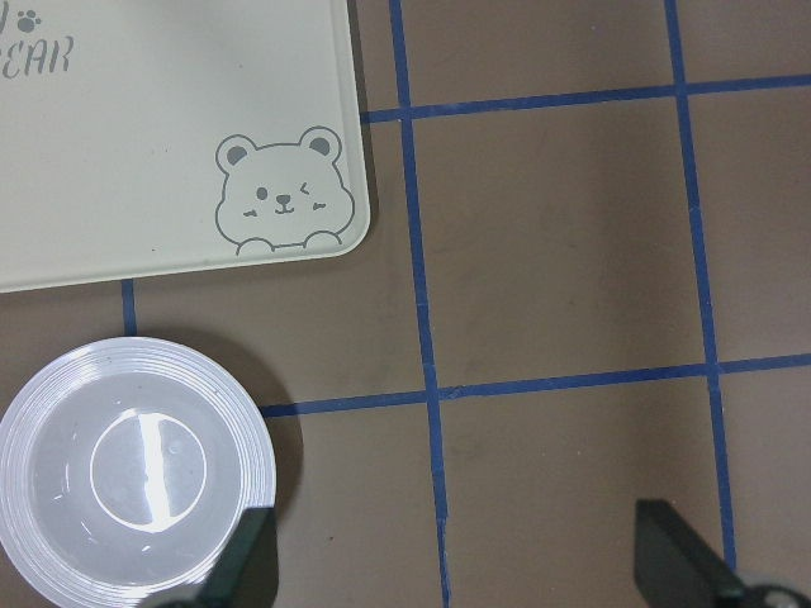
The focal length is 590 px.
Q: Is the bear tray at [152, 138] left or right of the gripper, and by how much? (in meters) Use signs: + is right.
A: -0.226
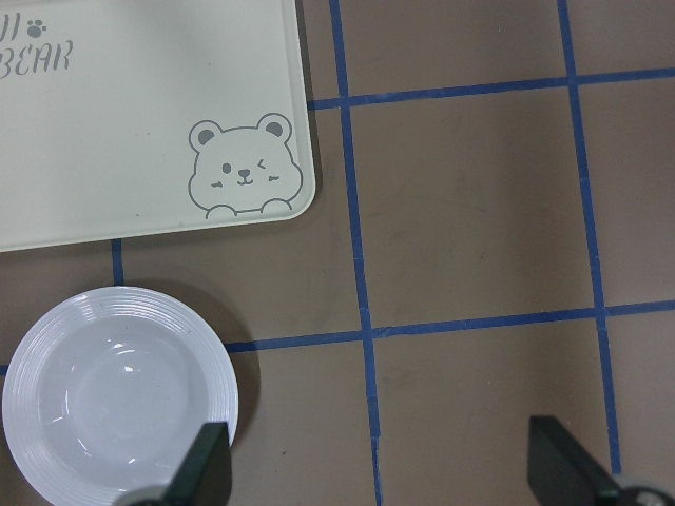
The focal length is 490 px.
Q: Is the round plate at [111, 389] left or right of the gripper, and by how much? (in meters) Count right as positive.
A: -0.240
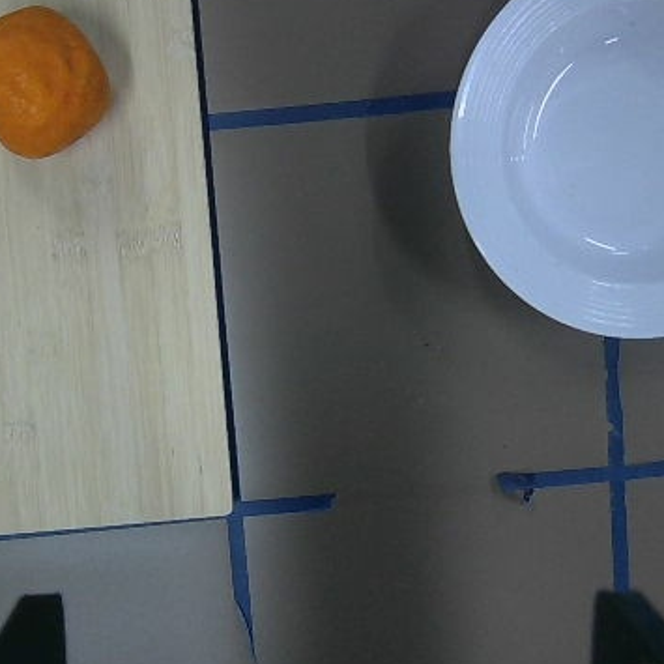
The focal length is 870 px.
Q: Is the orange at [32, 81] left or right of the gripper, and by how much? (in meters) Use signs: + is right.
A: -0.124
